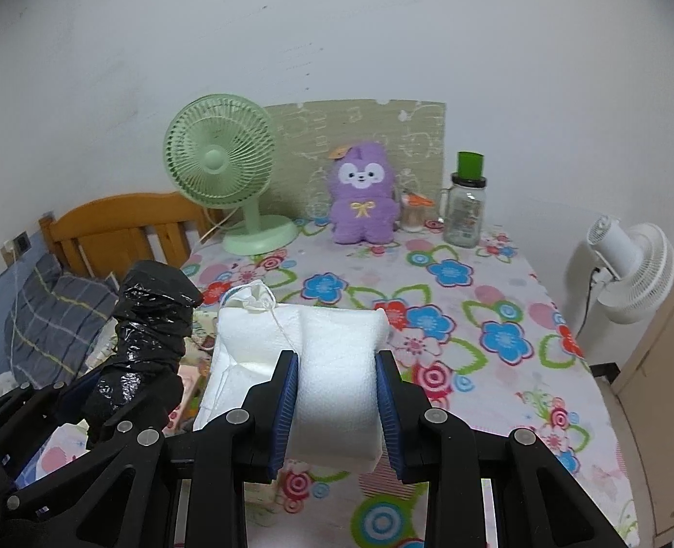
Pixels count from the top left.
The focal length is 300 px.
Query: Answer this for the image: the spot at (194, 194) closer to the camera than the folded white soft pack located at (319, 355)?
Result: Nope.
Query: Answer this for the image: the spot at (181, 460) closer to the camera than the floral tablecloth located at (483, 321)?
Result: Yep.
Query: Answer this for the image: the spot at (309, 88) closer to the camera than the spot at (172, 301)?
Result: Nope.
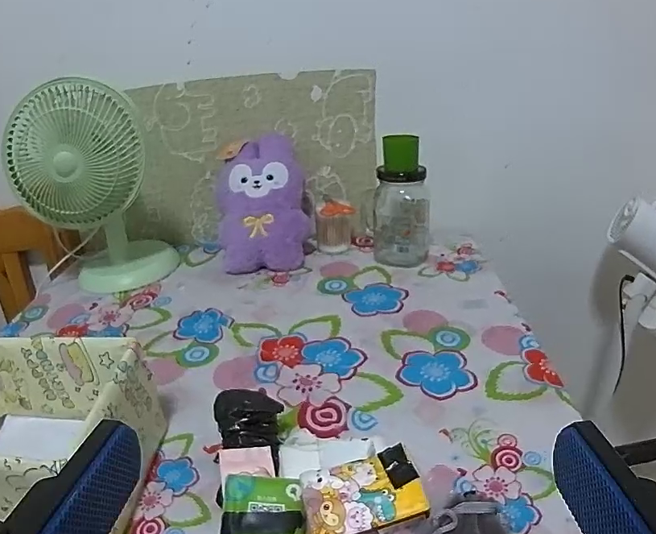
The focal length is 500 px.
Query: Answer this for the image: the spot at (550, 75) closer to the camera than the spot at (649, 441)?
Result: Yep.
Query: Answer this for the image: the spot at (543, 514) closer to the camera than the spot at (520, 129)?
Result: Yep.
Query: Answer this for the image: the spot at (594, 418) closer to the camera than the spot at (342, 271)?
Result: Nope.
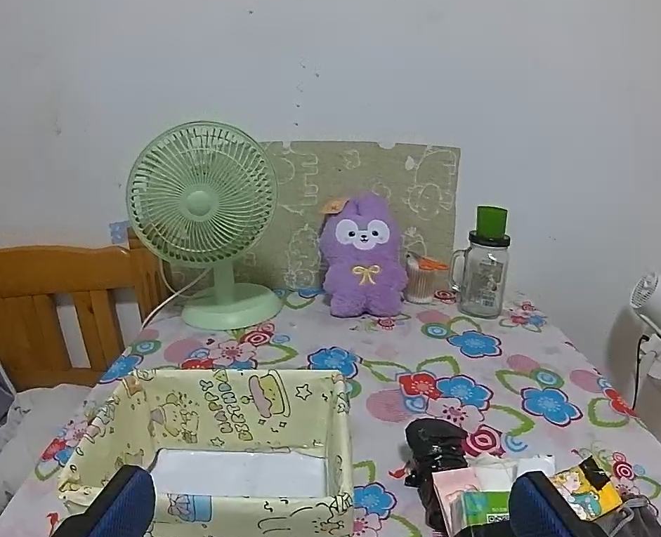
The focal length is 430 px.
Query: Answer this for the image: the yellow cartoon-print fabric box located at (228, 474) closer to the camera than the grey cloth located at (638, 526)?
Result: Nope.
Query: Answer this for the image: the spot at (203, 109) closer to the camera than the spot at (331, 413)?
Result: Nope.
Query: Answer this for the image: the spot at (322, 521) closer to the camera than the spot at (398, 418)?
Result: Yep.
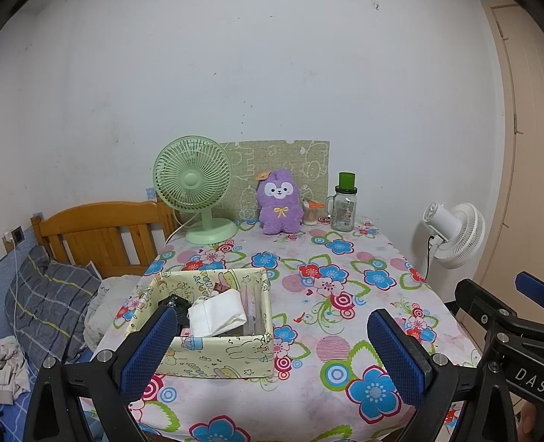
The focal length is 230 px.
Query: Answer this for the image: the green desk fan located at (194, 190) closer to the camera than the spot at (352, 95)?
Result: Yep.
Query: Answer this for the image: the folded white cloth located at (218, 313) closer to the camera than the green patterned board located at (280, 164)?
Result: Yep.
Query: Answer this for the image: the table located at (306, 403) closer to the camera than the white floor fan located at (455, 235)?
Result: Yep.
